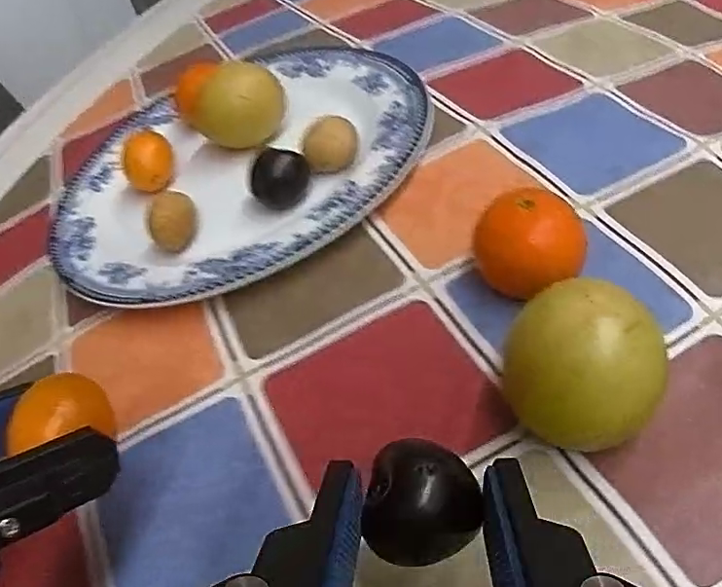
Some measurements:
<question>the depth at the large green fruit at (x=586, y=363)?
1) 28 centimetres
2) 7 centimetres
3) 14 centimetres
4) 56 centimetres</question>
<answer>3) 14 centimetres</answer>
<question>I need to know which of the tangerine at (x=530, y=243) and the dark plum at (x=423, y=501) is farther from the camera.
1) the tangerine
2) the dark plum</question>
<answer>1) the tangerine</answer>
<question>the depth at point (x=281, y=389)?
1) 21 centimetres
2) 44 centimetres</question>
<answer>1) 21 centimetres</answer>
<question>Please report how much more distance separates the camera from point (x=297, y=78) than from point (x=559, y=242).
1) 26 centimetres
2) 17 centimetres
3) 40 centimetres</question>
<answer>2) 17 centimetres</answer>
